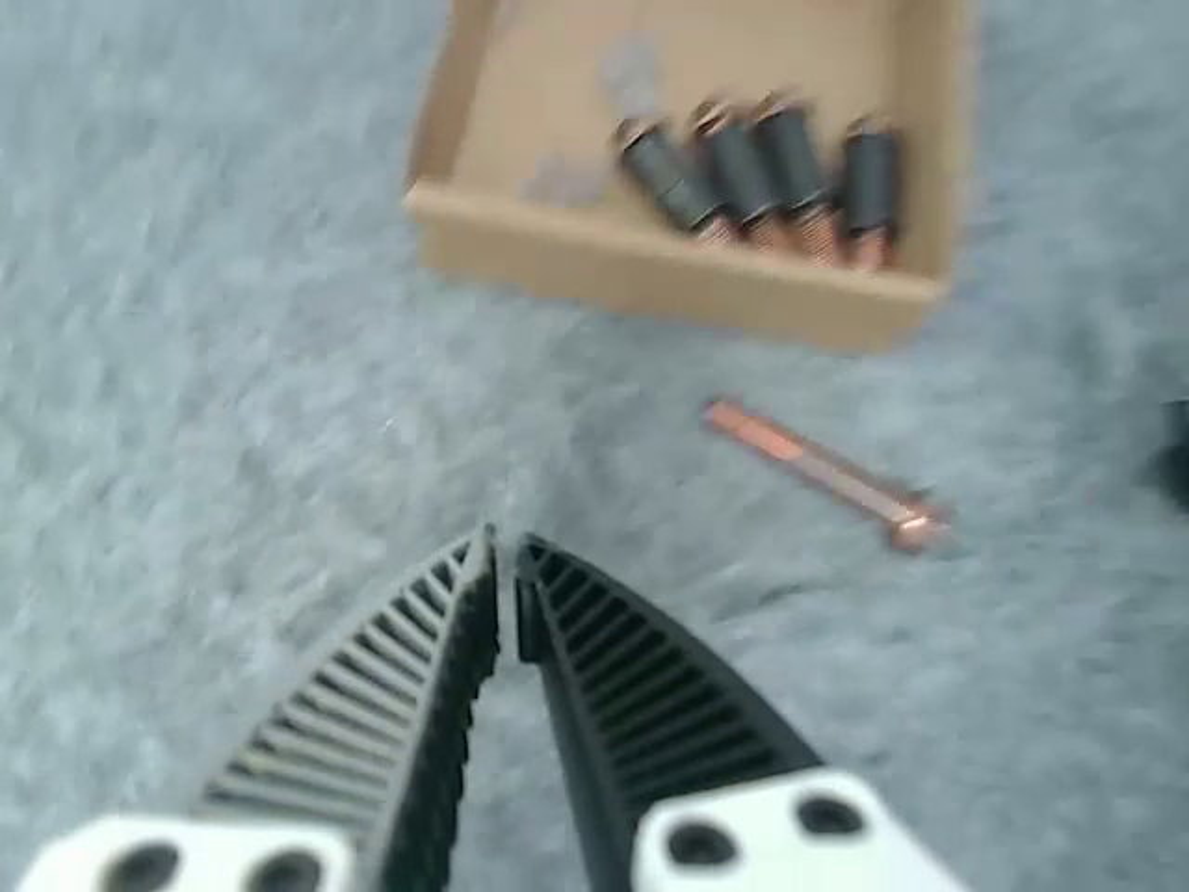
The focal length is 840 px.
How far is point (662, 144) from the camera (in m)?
0.248
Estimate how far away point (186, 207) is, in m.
0.244
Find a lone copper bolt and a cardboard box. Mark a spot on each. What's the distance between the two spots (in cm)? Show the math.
Lone copper bolt: at (822, 476), depth: about 22.8 cm
Cardboard box: at (560, 266), depth: about 22.9 cm
Gap in the image plane: about 9.1 cm
Depth gap = 22.9 - 22.8 = 0.1 cm
Total distance = sqrt(gap in the image plane^2 + depth gap^2) = sqrt(9.1^2 + 0.1^2) = 9.1 cm
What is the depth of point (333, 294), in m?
0.244
